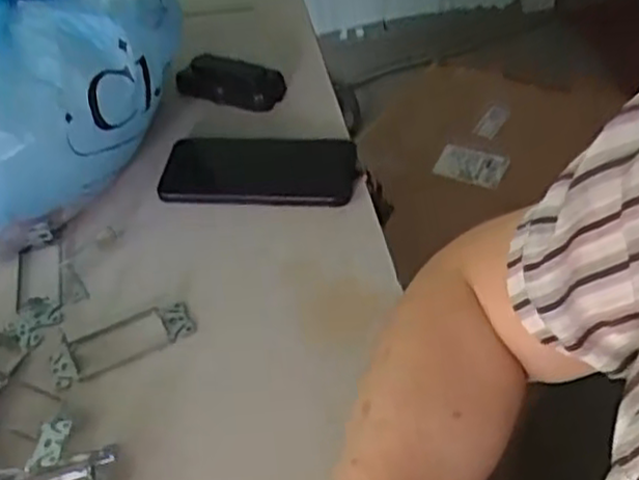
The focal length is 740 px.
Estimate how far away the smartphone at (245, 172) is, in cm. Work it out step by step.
Edges: (162, 172), (358, 175)
Actual span parallel to the image plane ~ 17.3 cm
Span in the image = sqrt((358 - 162)**2 + (175 - 172)**2) = 196 px
Distance from the camera = focal length * actual span / span in the image = 740 * 17.3 / 196 = 65.3 cm
